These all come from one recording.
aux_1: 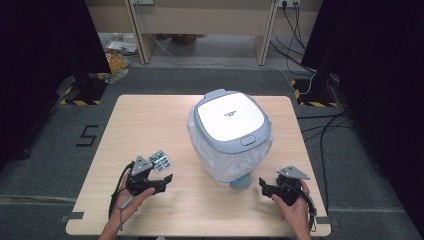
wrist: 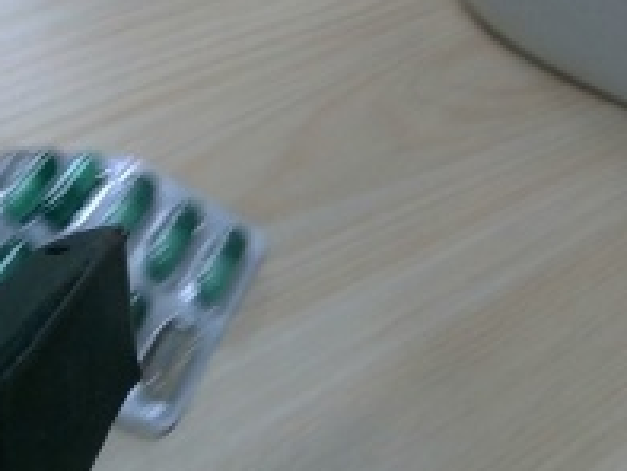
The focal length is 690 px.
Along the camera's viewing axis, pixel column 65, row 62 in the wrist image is 9 in out.
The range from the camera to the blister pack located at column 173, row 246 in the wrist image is 7 in.
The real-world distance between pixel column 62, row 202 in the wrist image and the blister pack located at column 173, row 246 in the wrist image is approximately 1 in.
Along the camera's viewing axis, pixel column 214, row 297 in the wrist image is 7 in out.
